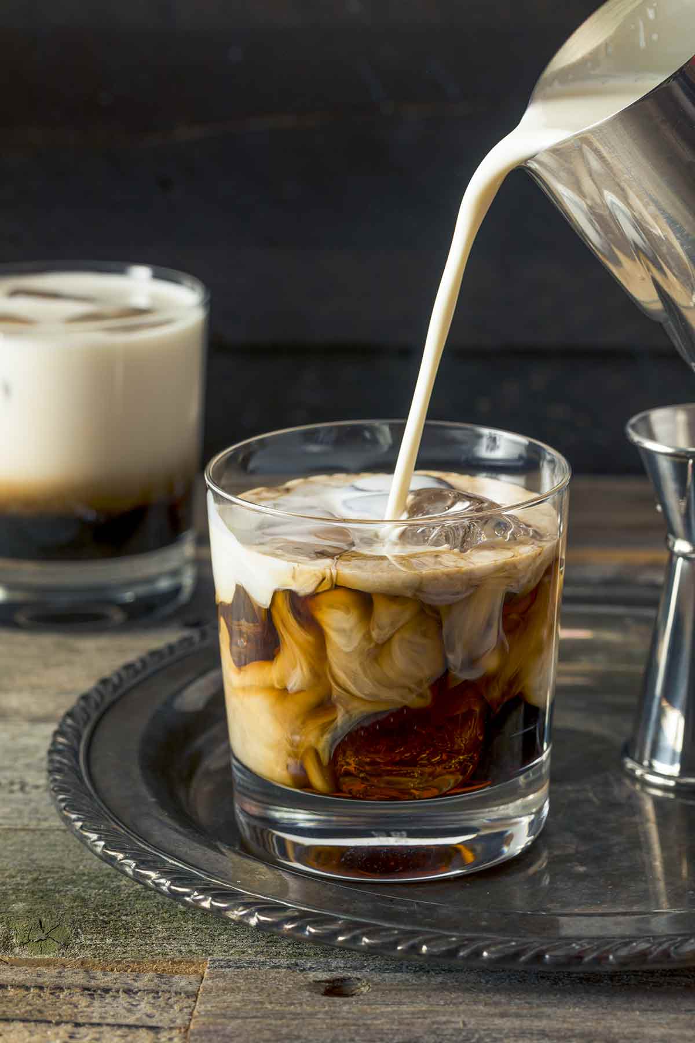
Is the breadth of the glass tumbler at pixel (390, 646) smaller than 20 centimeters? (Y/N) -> Y.
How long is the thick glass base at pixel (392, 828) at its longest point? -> 6.9 centimeters.
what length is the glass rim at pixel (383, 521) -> 8.5 centimeters.
